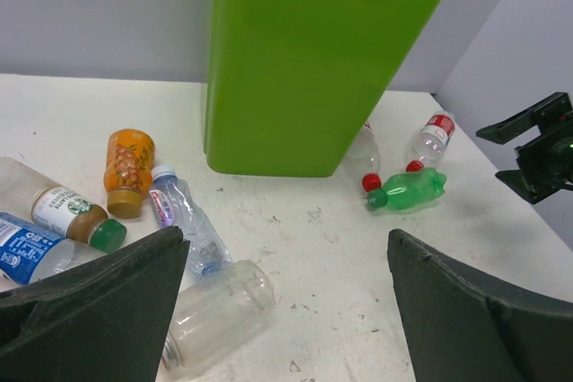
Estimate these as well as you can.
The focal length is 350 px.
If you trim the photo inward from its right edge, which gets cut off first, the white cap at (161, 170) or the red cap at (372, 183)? The red cap
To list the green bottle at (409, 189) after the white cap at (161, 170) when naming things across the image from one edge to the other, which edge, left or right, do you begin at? Left
